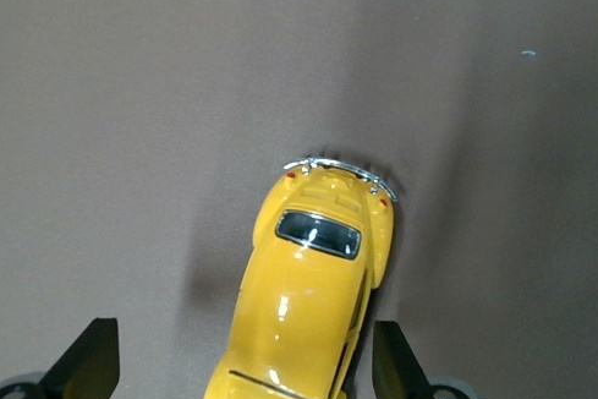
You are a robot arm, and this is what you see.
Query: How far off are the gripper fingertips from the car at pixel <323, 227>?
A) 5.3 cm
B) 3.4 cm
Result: A
